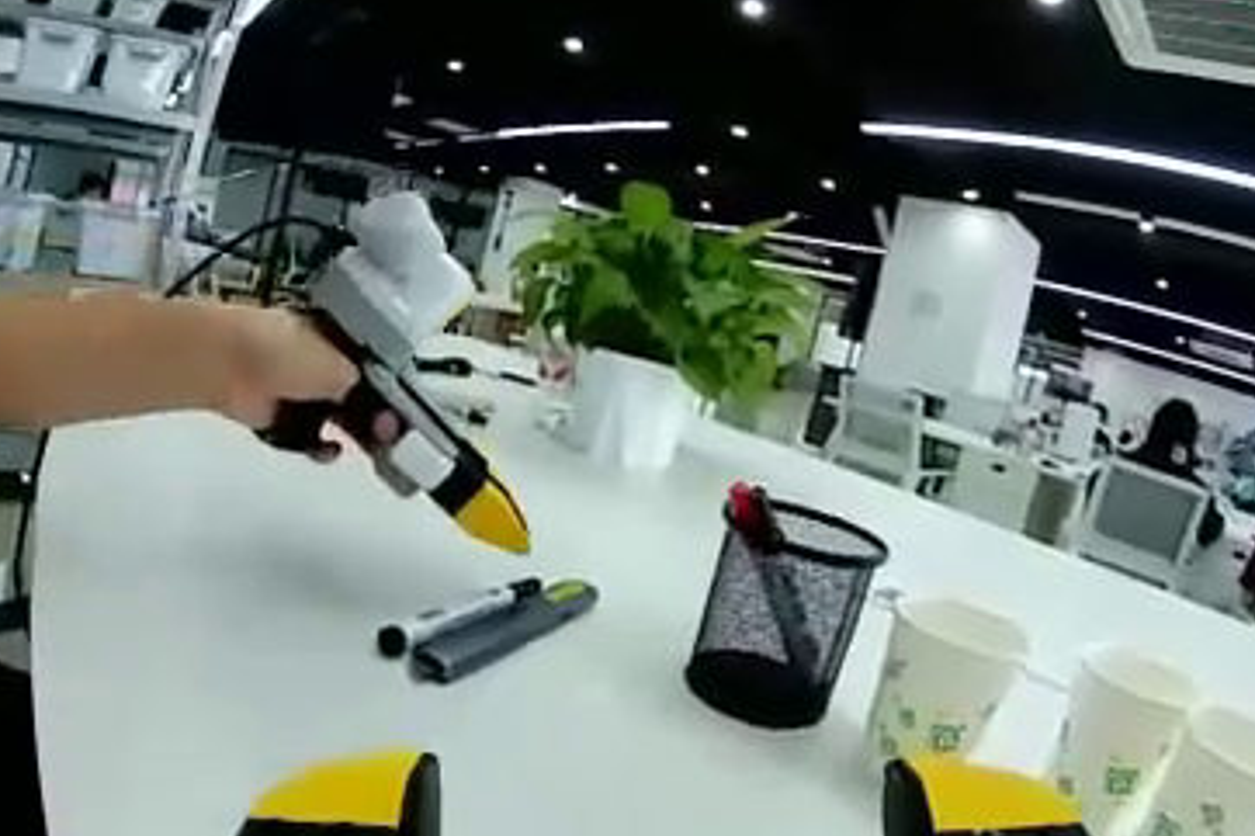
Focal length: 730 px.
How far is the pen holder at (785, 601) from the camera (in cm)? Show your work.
Actual size: about 7.3 cm
Edge pixels: (711, 593), (849, 639)
Size in the image = sqrt((849 - 711)^2 + (639 - 593)^2) = 145 px
Distance = focal length * actual size / size in the image = 730 * 7.3 / 145 = 36.8 cm
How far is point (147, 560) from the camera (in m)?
0.33
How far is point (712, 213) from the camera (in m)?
5.19
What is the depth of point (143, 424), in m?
0.55
